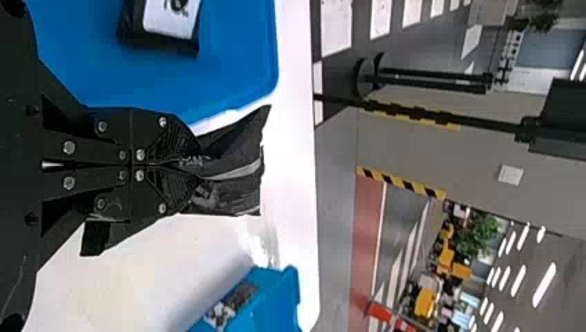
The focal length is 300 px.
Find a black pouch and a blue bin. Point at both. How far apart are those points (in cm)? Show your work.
Black pouch: pixel (159, 22), depth ≈ 26.9 cm
Blue bin: pixel (263, 293), depth ≈ 46.8 cm
Gap across the image ≈ 34.0 cm
Depth gap = 46.8 − 26.9 = 19.9 cm
Distance = √(gap across the image² + depth gap²) = √(34.0² + 19.9²) = 39.4 cm
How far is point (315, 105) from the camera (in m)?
2.01
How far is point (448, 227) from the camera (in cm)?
927.2
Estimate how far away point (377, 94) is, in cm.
260.1
